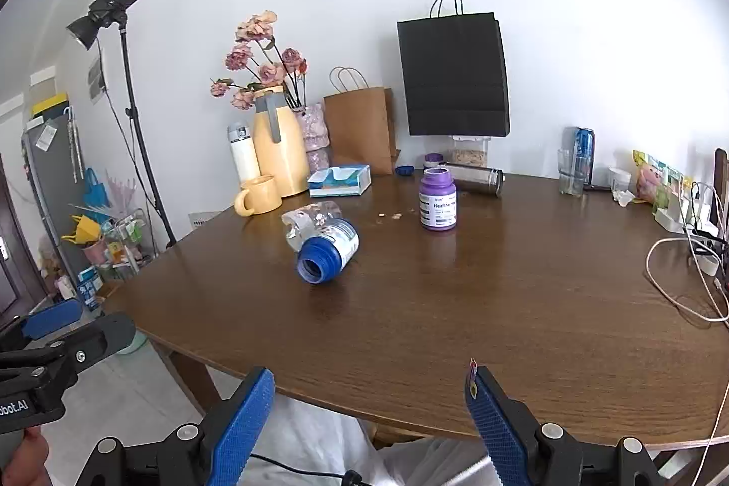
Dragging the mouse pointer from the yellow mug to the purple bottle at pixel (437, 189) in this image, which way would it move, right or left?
right

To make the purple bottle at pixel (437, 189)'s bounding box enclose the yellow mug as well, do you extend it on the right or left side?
left

